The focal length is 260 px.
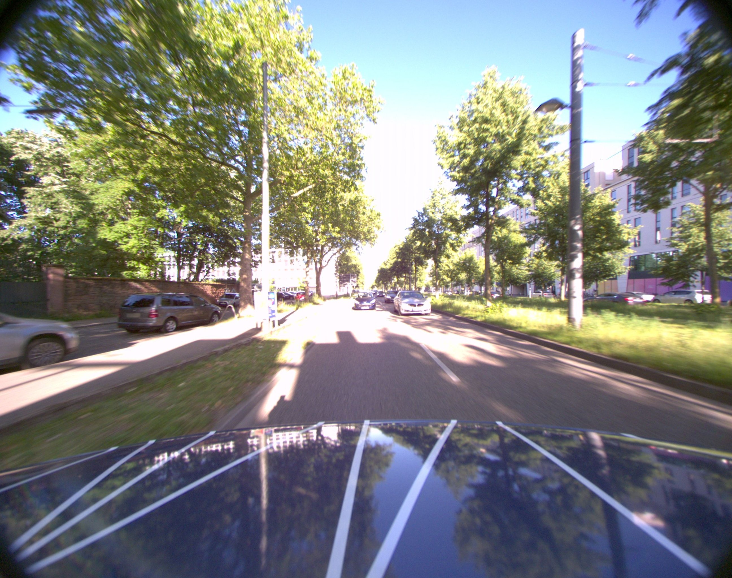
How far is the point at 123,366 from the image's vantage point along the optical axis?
5.13 metres

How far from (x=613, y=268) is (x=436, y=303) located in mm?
25796

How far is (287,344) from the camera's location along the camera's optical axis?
23.6 feet

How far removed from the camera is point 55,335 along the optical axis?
5.38 metres

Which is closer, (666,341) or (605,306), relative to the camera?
(666,341)

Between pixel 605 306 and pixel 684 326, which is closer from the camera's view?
pixel 684 326

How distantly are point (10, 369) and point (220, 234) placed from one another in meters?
26.3

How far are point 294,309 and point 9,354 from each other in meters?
14.3

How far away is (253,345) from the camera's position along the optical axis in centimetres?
659

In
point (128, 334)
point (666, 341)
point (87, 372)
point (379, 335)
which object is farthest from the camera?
point (128, 334)

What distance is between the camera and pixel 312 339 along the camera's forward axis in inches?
318

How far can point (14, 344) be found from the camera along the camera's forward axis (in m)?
4.74

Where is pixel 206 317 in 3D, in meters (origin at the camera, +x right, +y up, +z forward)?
(-7.76, -1.21, 12.37)

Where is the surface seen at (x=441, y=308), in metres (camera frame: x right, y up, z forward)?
(5.13, -1.18, 17.84)

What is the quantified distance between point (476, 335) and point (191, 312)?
11897mm

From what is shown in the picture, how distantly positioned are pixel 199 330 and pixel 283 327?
3.93m

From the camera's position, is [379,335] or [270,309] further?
[379,335]

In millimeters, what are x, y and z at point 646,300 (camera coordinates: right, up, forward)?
(22177, -731, 20467)

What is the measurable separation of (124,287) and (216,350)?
1777 centimetres

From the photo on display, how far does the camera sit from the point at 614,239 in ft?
64.3

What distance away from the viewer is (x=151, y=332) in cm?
972

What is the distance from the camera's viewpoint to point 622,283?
4261 cm

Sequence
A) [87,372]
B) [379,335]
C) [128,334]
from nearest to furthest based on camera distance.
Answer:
[87,372] < [379,335] < [128,334]
